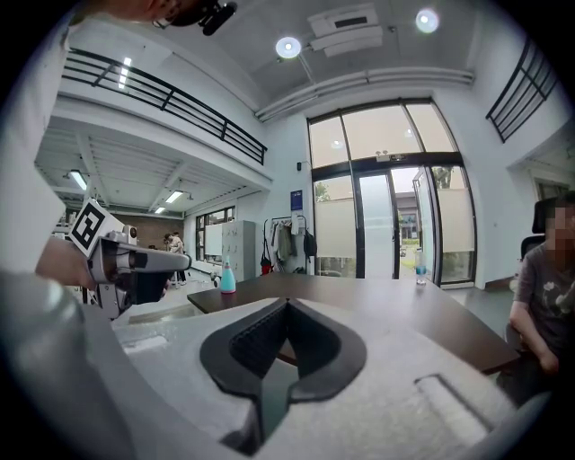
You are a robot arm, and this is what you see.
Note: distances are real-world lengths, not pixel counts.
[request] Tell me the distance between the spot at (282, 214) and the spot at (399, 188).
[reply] 9 ft.
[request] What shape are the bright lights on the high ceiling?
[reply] Round
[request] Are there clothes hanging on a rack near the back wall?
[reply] Yes, several garments are hanging on a rack there.
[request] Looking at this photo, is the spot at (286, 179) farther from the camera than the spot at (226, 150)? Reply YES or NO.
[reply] YES.
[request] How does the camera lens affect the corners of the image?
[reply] They are dark and rounded off.
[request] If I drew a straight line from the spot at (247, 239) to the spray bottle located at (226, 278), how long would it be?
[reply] 9 ft.
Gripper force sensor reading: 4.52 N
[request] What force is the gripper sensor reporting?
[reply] The gripper force sensor reports 4.52 N.
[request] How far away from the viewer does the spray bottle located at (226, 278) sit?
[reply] 2 ft.
